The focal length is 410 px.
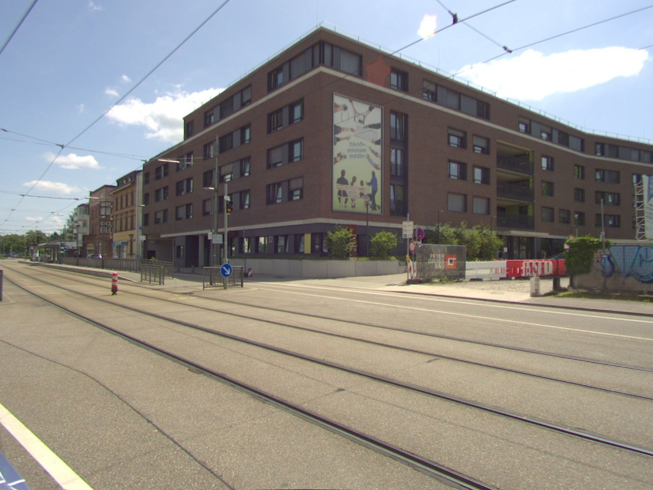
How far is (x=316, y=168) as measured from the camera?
29.0 metres

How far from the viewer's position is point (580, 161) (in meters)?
53.5

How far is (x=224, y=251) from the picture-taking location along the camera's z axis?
43.9 meters

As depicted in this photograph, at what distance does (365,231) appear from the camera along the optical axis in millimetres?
31186

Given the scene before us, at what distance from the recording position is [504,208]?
160 feet

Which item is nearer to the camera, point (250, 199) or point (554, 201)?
point (250, 199)

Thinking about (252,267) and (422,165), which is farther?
(422,165)

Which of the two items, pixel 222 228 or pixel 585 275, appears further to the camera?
pixel 222 228

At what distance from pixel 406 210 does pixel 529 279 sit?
39.8 feet

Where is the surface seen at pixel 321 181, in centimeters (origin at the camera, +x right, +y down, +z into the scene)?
(-35, -436, 2871)

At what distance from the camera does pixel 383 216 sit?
106 feet

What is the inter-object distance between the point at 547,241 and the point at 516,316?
145ft

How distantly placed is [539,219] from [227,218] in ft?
113

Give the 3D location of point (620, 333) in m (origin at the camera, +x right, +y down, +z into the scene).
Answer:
(5.57, 1.64, 8.04)

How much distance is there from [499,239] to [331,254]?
17924 millimetres

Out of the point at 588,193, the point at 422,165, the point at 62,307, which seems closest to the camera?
the point at 62,307

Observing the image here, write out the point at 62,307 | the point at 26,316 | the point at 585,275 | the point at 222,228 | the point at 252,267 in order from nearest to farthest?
1. the point at 26,316
2. the point at 62,307
3. the point at 585,275
4. the point at 252,267
5. the point at 222,228

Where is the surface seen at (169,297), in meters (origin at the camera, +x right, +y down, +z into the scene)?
(-5.69, 1.84, 14.51)

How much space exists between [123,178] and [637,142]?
254 ft

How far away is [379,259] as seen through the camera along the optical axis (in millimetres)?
29232

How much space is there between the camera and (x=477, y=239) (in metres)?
36.2

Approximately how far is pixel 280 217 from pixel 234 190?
8.04 m

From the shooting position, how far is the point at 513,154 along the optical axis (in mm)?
48320
